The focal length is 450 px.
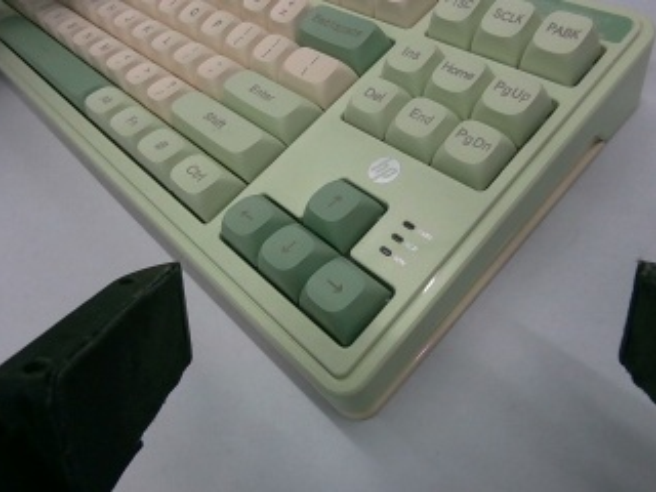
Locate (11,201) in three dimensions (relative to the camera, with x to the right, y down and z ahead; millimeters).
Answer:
(-144, -20, 213)

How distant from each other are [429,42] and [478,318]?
0.09 m

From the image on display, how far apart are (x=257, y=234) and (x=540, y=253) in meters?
0.09

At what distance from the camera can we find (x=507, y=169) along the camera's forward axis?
0.399 ft

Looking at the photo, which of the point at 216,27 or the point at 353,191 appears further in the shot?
the point at 216,27

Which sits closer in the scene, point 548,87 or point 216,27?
point 548,87

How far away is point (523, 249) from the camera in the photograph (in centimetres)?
13.5

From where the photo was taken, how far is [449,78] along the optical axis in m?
0.13

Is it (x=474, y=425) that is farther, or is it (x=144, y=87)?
(x=144, y=87)

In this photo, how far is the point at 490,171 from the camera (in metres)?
0.12

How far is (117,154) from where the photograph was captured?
0.17 metres

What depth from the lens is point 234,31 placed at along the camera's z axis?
18.6 cm

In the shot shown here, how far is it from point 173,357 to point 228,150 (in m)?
0.08

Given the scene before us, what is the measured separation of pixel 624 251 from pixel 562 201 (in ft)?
0.08

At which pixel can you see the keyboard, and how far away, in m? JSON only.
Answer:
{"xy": [503, 218], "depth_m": 0.117}

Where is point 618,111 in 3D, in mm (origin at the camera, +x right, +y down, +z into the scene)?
(96, -45, 140)

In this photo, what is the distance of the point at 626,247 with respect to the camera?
0.13m

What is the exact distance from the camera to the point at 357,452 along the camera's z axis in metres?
0.12
